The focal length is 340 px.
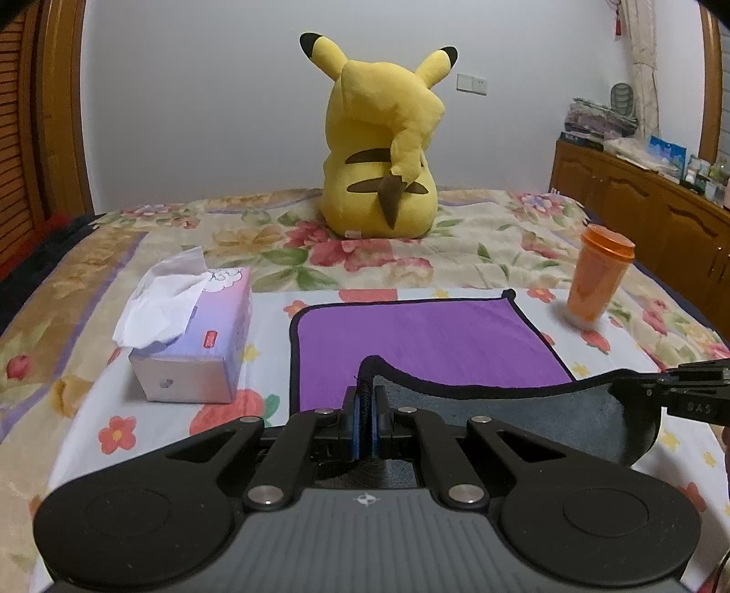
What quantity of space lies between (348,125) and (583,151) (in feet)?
4.905

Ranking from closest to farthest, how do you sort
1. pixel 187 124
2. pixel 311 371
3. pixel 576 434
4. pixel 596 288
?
1. pixel 576 434
2. pixel 311 371
3. pixel 596 288
4. pixel 187 124

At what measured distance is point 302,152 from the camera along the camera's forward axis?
141.6cm

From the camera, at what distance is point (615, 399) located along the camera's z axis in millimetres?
207

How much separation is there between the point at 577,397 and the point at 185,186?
5.610 feet

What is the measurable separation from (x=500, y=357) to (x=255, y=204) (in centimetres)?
68.9

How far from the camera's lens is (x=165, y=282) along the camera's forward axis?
29.3cm

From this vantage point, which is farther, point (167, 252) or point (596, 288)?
point (167, 252)

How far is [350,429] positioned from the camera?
9.9cm

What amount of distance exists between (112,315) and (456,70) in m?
1.688

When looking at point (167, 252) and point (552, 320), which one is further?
point (167, 252)

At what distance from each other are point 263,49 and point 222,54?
0.605 ft

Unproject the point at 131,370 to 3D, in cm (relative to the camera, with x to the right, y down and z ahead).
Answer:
(-24.4, 5.6, 28.4)

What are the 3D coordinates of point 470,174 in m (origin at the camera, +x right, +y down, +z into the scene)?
(0.532, -0.745, 1.627)

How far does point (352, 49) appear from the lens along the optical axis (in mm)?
1175

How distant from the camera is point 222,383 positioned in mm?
260

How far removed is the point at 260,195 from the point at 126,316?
2.187ft

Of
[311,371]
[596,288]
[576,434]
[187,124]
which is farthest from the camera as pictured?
[187,124]

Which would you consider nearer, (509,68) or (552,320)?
(552,320)

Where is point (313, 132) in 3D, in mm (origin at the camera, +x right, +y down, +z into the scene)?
(-255, -835, 1374)

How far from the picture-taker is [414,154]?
0.539 m

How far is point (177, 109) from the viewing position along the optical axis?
1.158m

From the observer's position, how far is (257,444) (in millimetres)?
86
